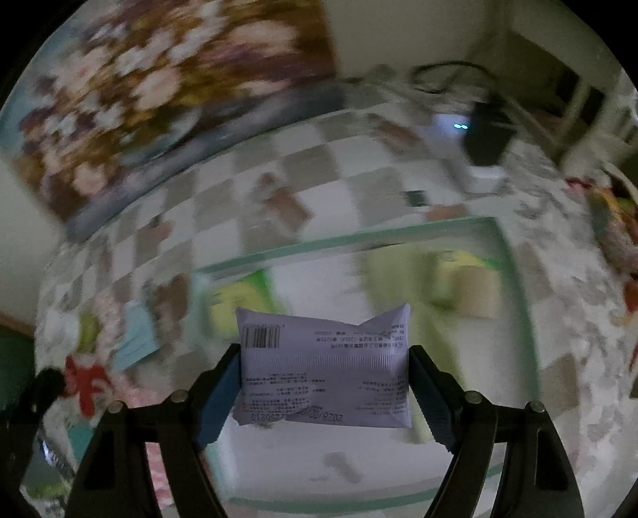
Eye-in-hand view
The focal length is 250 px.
In this image, the depth of the surface at x=342, y=174 is roughly 25.6 centimetres.
Of the pale purple plastic tissue pack at x=324, y=369 and the green tissue box at x=239, y=297, the shallower in depth is the pale purple plastic tissue pack.
The offset in depth of the surface at x=414, y=165 relative to the surface at x=498, y=132 is 9.3 centimetres.
The estimated depth of the surface at x=238, y=381 from the camera is 9.8 centimetres.
